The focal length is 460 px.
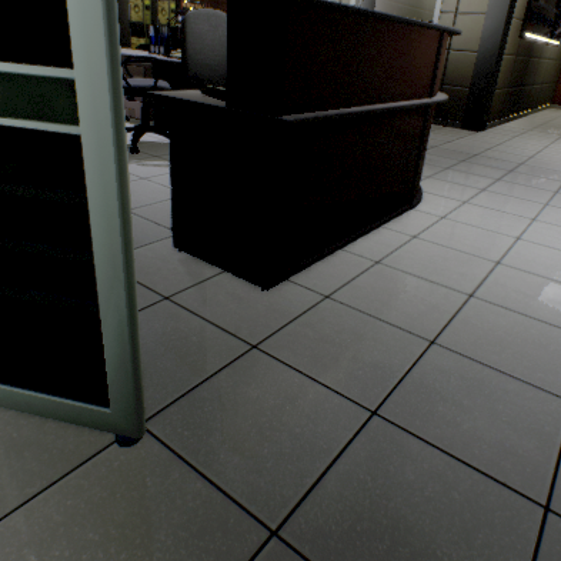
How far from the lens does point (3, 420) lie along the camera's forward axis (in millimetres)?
1370

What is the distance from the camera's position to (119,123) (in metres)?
0.92

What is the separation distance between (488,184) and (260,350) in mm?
3224

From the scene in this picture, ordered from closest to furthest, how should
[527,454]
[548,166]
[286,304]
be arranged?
[527,454]
[286,304]
[548,166]

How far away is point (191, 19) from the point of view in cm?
287

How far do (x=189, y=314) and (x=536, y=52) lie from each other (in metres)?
9.14

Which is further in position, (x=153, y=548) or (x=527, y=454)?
(x=527, y=454)

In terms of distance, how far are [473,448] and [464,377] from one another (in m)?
0.33

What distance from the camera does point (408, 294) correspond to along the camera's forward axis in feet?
7.07

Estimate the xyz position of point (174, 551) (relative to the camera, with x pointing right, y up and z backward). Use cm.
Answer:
(-23, -59, -108)

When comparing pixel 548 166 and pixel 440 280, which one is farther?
pixel 548 166

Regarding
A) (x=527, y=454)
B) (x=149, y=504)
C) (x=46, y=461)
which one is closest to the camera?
(x=149, y=504)

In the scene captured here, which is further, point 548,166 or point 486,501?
point 548,166

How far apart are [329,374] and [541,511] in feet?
2.30

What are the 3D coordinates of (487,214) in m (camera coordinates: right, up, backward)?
(1.52, 0.49, -3.27)

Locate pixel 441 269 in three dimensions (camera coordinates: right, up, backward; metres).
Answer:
(0.87, 0.07, -2.42)

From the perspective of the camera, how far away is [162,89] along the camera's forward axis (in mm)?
3929

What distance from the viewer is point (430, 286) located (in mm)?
2244

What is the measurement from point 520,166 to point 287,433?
4599 mm

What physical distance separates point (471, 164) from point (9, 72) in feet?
15.2

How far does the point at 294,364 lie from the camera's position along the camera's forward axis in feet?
5.44

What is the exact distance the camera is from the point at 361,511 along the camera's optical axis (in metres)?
1.18

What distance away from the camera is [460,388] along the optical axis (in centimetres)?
160
